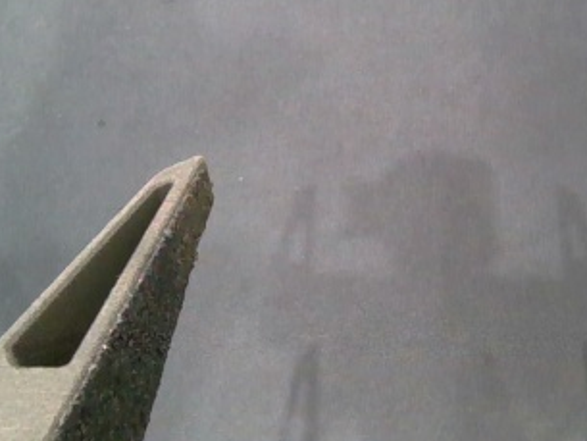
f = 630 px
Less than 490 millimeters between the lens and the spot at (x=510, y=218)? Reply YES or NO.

YES

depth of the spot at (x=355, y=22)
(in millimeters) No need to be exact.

286

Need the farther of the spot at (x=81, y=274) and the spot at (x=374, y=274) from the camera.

spot at (x=374, y=274)

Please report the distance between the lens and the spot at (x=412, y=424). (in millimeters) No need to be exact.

215

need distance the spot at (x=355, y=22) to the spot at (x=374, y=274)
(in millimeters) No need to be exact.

122

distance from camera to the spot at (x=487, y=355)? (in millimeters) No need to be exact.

219

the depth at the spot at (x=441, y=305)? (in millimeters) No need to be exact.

229

